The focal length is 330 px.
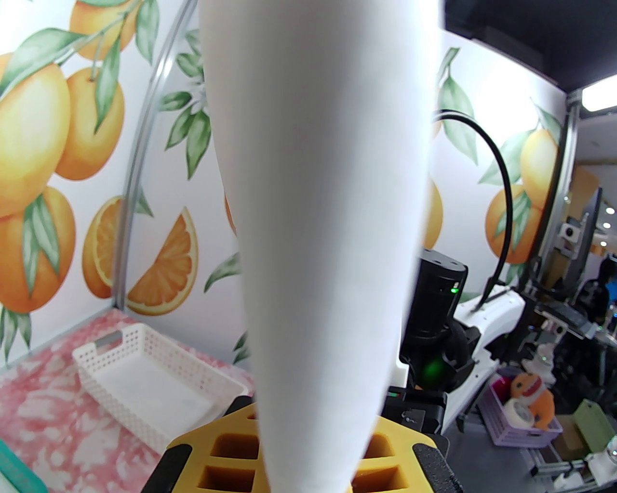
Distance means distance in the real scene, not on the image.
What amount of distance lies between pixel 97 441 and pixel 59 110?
0.604m

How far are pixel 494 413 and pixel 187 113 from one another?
111.5cm

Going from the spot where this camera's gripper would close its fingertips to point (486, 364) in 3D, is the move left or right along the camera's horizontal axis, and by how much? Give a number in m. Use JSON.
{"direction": "right", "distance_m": 0.286}

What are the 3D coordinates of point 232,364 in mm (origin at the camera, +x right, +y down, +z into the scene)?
(-182, 312, 819)

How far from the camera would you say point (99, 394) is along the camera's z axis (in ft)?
1.456

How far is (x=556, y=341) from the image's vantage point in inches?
26.38

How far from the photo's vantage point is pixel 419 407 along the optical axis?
0.447 ft

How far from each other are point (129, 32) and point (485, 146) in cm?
83.3

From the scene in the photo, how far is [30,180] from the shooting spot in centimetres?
42.7

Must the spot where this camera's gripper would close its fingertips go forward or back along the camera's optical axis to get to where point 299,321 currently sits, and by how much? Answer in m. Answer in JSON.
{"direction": "back", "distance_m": 0.051}

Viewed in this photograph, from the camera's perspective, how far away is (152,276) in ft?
2.665

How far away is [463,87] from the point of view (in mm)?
586

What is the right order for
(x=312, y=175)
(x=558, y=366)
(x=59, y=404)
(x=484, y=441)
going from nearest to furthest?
(x=312, y=175), (x=59, y=404), (x=484, y=441), (x=558, y=366)

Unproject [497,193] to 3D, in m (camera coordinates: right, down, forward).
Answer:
(0.442, -0.121, 0.620)

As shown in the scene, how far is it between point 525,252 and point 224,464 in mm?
795

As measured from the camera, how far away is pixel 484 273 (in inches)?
25.94

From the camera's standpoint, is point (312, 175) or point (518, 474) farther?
point (518, 474)

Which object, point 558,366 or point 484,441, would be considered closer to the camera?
point 484,441

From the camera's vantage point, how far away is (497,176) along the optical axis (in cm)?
61.3

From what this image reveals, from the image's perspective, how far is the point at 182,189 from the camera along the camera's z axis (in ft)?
2.451

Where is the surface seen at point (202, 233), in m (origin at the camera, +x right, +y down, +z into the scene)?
(-0.235, -0.035, 0.760)

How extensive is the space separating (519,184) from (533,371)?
0.890 metres

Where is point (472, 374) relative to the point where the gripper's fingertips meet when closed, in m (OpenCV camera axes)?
(0.263, 0.144, 0.316)

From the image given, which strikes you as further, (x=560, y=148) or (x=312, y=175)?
(x=560, y=148)

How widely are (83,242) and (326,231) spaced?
2.617ft

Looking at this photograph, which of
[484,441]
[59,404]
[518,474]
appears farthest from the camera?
[484,441]

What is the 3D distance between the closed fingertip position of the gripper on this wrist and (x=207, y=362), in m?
0.711
